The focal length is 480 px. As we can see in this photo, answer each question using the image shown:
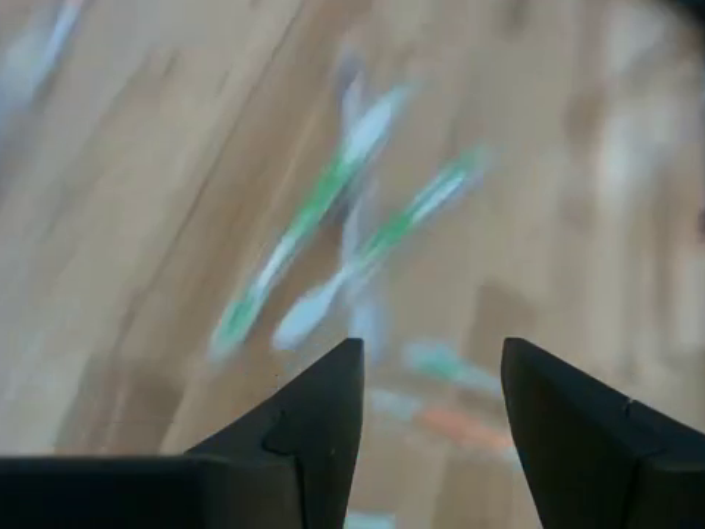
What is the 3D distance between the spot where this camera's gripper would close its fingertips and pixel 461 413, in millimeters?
164

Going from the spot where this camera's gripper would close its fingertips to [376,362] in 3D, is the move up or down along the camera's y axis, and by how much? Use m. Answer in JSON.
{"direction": "down", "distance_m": 0.031}

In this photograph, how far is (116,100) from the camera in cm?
24.7

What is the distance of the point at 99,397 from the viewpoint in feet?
0.66

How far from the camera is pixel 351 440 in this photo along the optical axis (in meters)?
0.09

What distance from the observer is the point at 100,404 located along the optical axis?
0.20 m

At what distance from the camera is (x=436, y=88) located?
0.33 m

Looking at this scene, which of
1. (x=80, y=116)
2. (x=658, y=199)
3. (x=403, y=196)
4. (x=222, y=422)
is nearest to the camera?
(x=222, y=422)

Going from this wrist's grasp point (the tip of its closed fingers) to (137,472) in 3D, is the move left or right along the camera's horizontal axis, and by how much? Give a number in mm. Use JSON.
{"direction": "left", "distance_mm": 36}

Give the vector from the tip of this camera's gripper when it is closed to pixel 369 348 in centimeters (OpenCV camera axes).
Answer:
(-1.1, 2.4, 14.1)

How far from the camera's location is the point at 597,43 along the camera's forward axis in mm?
436

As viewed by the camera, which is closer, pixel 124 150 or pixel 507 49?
pixel 124 150

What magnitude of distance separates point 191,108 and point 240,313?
11.4cm

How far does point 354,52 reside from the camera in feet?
1.04

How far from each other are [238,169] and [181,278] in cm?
6.6

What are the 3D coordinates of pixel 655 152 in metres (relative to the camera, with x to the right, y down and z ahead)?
(0.279, -0.104, 0.412)

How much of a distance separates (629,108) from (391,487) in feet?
1.31

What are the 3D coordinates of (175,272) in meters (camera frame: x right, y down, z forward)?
(-0.081, 0.004, 0.228)

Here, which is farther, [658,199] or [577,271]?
[658,199]

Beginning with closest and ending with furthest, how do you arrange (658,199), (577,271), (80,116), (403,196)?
(80,116)
(403,196)
(577,271)
(658,199)

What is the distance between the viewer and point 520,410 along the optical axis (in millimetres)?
90

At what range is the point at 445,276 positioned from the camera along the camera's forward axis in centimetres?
28.1

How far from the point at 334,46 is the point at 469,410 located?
0.24 m

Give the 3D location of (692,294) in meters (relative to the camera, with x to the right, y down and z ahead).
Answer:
(0.279, 0.025, 0.362)

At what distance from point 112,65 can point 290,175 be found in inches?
4.03

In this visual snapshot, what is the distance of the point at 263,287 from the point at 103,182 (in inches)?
3.41

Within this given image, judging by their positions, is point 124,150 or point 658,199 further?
point 658,199
